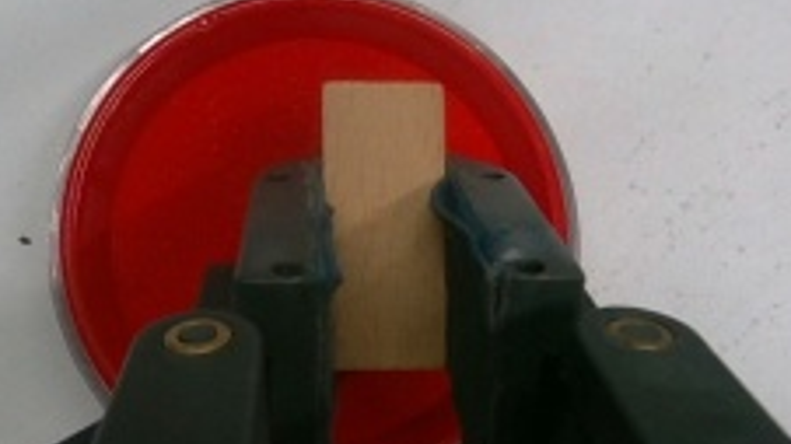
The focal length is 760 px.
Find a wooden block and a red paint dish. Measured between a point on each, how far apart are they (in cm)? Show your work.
Wooden block: pixel (383, 117), depth ≈ 9.7 cm
Red paint dish: pixel (201, 113), depth ≈ 11.4 cm
Gap in the image plane ≈ 2.7 cm
Depth gap = 11.4 − 9.7 = 1.7 cm
Distance = √(gap in the image plane² + depth gap²) = √(2.7² + 1.7²) = 3.2 cm
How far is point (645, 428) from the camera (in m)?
0.064
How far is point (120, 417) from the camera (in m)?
0.065
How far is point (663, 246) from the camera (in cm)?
13.0
